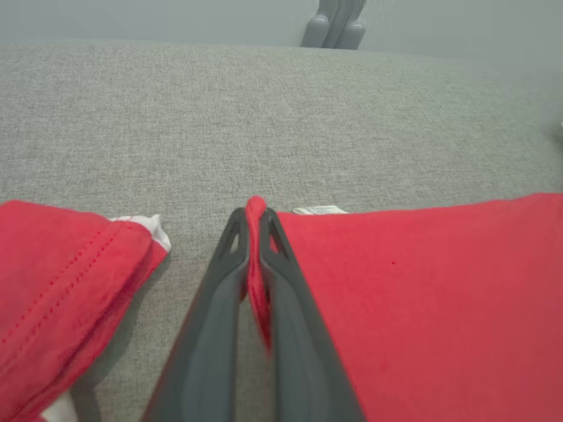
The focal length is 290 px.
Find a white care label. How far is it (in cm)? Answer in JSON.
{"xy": [322, 210], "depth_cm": 16.1}
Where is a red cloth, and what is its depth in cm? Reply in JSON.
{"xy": [14, 285], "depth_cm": 8.0}
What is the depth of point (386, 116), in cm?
21.3
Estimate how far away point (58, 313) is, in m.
0.084
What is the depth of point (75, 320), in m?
0.087
